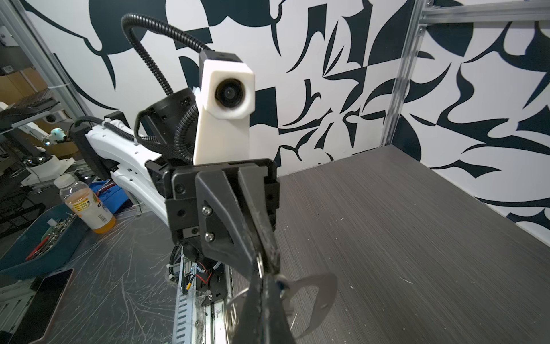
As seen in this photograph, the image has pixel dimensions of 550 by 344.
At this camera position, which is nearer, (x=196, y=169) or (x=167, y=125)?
(x=196, y=169)

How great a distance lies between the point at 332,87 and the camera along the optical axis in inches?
26.48

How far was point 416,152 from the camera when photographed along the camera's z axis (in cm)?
72.7

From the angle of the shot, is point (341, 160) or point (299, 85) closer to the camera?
point (299, 85)

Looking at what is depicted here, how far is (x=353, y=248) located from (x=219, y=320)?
0.348m

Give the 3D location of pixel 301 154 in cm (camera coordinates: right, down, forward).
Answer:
(16.3, -7.6, 79.7)

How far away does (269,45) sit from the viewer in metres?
0.556

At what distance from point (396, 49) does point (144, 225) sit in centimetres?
101.0

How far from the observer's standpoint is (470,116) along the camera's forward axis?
54.4 cm

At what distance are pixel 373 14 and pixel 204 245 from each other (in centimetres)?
76.1

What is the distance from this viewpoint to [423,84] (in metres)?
0.649

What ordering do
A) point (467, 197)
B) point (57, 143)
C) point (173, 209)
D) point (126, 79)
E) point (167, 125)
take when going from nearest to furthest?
point (173, 209) < point (167, 125) < point (126, 79) < point (467, 197) < point (57, 143)

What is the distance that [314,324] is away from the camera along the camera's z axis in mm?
379

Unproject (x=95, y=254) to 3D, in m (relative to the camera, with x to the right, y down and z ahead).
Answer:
(-0.493, 0.224, 0.569)

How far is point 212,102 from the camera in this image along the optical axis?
0.439ft

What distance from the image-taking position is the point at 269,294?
0.255ft

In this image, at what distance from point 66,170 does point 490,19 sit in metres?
1.657

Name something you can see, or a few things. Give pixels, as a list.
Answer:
- small ring (260, 264)
